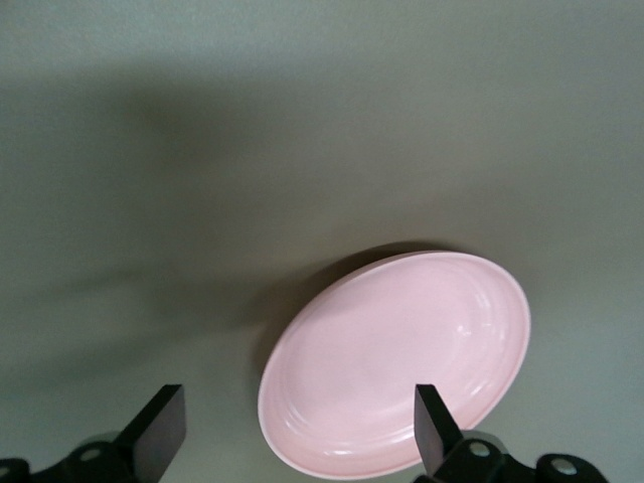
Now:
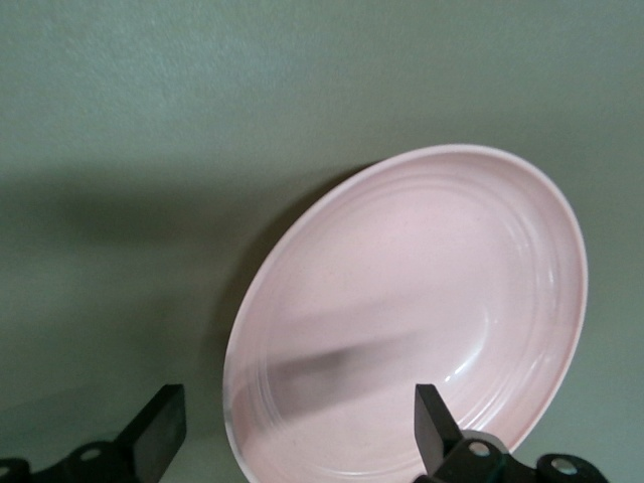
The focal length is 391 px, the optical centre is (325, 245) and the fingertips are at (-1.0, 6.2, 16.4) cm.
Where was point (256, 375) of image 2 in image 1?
[279, 385]
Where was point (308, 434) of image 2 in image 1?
[316, 419]
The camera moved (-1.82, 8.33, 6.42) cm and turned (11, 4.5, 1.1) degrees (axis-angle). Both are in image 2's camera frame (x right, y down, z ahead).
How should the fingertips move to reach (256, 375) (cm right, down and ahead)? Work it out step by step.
In image 1: (279, 385)
Lens distortion: small
Without the rotation = (279, 385) rotated by (-11, -4.5, -1.1) degrees = (245, 481)
Parallax in y = 481 - 375 = 106 px
Pixels from centre = 481 - 245 = 236 px
Depth = (focal length * move down - pixels from centre * move ahead) / parallax = (391 * 8.33 - 236 * 6.42) / 106 = (3257.03 - 1515.12) / 106 = 1741.91 / 106 = 16.4 cm
Right of the camera = (x - centre x) * depth / focal length = (256 - 325) * 16.4 / 391 = -2.9 cm
Down from the camera = (y - centre y) * depth / focal length = (375 - 245) * 16.4 / 391 = 5.5 cm
Offset = (right, down, depth) - fingertips = (-2.9, 5.5, 16.4) - (-1.0, 6.2, 16.4) = (-1.9, -0.7, 0.0) cm
Would closing now pinch that exact spot? yes
